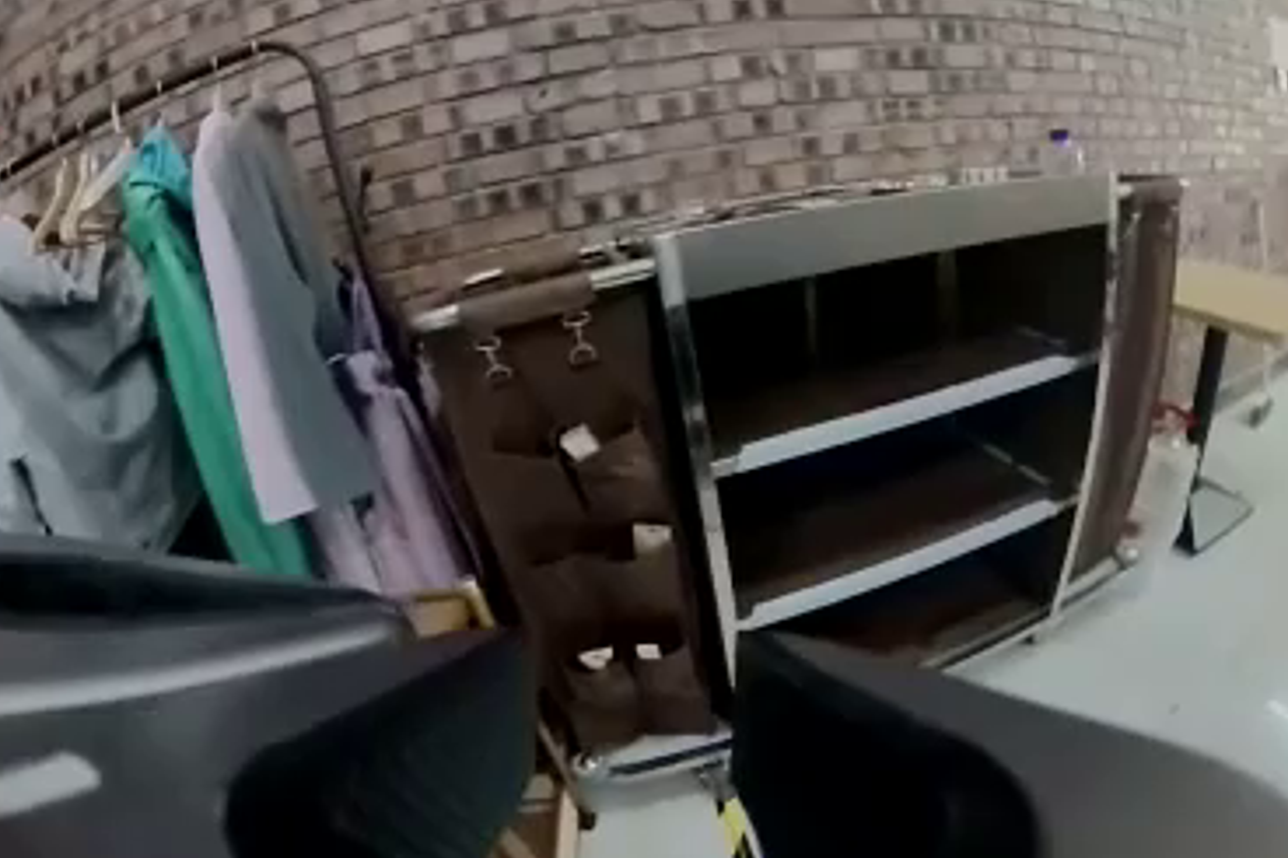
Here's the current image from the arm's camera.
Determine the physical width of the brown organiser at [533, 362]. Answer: 0.27 metres
